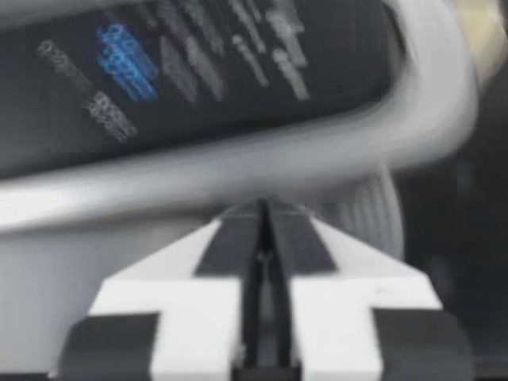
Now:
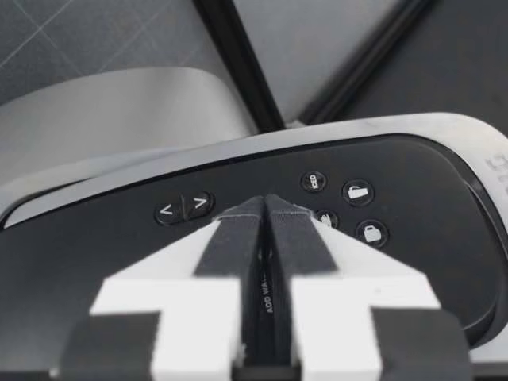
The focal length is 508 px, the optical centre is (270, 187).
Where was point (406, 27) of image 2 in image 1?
out of view
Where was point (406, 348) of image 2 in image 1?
on the gripper
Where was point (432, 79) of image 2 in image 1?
out of view
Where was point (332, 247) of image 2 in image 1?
on the gripper
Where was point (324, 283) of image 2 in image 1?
on the gripper
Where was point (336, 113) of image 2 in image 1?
out of view
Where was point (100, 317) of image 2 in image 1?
on the gripper
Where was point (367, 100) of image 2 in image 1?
out of view
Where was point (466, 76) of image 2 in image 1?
out of view
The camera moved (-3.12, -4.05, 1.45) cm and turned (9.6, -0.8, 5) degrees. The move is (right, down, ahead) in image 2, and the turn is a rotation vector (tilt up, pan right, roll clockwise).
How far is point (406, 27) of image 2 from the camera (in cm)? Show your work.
In image 1: out of view, so can't triangulate
Depth ≈ 53.7 cm
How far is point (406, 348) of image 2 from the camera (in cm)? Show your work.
In image 1: it moves with the camera, so can't triangulate
Depth ≈ 5.6 cm
